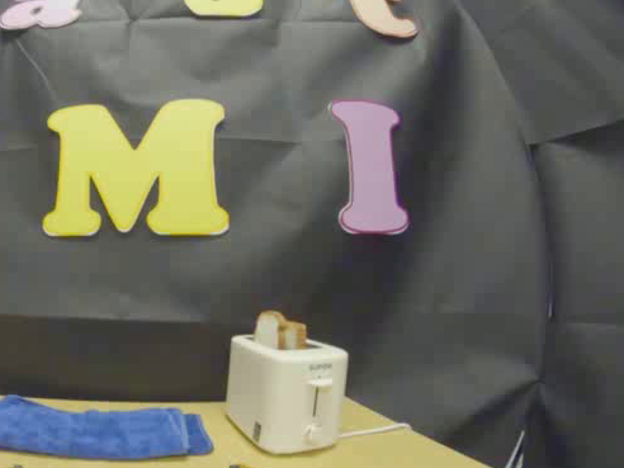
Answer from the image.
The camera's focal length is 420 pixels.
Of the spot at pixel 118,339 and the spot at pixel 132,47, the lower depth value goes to the spot at pixel 118,339.
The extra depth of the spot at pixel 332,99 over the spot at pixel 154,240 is 13.5 centimeters.
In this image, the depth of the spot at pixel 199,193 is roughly 77.3 centimeters.
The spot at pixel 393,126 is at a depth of 87.5 centimeters.
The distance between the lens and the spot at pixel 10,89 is 73.0 centimeters.
